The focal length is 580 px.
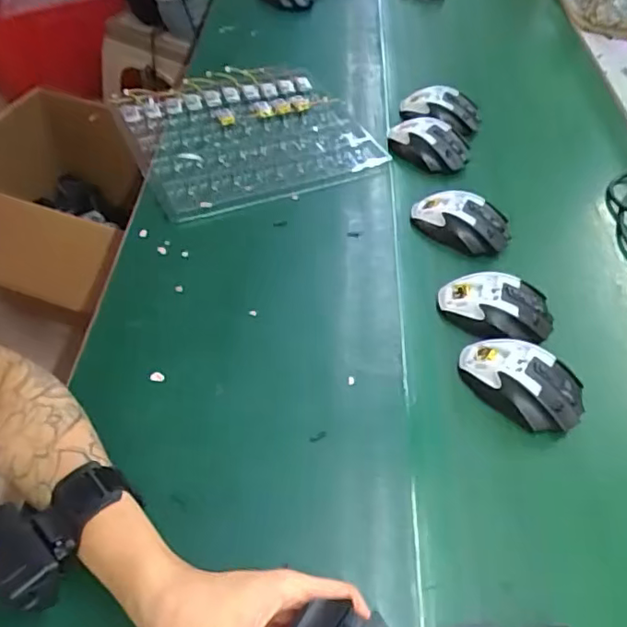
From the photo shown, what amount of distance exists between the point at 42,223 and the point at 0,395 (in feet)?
2.751

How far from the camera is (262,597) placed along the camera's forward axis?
12.81 inches

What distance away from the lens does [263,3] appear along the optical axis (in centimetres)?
105.4

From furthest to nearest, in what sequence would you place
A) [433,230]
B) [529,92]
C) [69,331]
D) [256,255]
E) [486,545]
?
[529,92], [69,331], [486,545], [433,230], [256,255]

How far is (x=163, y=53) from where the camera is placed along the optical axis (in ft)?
4.896

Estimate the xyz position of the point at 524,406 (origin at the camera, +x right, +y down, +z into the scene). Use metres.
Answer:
(0.192, 0.084, 0.525)

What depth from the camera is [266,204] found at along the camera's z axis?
2.217ft

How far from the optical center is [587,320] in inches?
26.84

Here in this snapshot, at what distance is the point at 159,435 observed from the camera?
1.564 ft

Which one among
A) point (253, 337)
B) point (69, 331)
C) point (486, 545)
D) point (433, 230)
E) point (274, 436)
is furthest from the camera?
point (69, 331)

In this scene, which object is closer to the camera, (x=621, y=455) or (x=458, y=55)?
(x=621, y=455)

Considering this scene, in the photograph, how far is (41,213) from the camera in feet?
3.790

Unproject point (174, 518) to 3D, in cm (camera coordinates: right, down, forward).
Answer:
(-10.6, 15.6, 43.9)

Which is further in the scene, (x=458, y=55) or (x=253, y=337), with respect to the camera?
(x=458, y=55)

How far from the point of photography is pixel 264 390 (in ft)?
1.687

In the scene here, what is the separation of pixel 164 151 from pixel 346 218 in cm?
24.7

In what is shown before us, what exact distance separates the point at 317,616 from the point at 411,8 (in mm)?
1252

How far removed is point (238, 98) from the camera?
820mm

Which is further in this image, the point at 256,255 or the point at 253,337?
the point at 256,255

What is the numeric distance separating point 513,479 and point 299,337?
0.459 meters

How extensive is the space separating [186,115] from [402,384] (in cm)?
49.0

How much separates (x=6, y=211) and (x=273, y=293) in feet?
2.721

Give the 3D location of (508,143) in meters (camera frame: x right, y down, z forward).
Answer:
(0.431, -0.376, 1.275)
